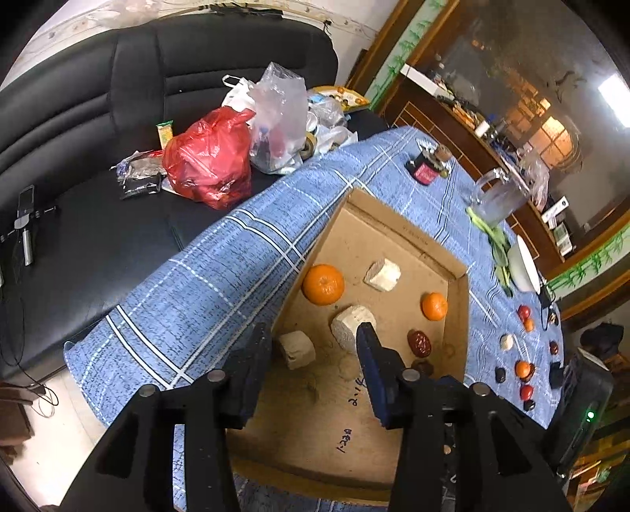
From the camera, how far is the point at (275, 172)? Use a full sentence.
In camera coordinates, the point at (275, 172) has a depth of 71.4 cm.
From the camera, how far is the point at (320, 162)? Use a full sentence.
In camera coordinates, the point at (320, 162) has a depth of 33.7 cm.
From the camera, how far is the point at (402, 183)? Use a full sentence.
In camera coordinates, the point at (402, 183) has a depth of 39.1 cm.
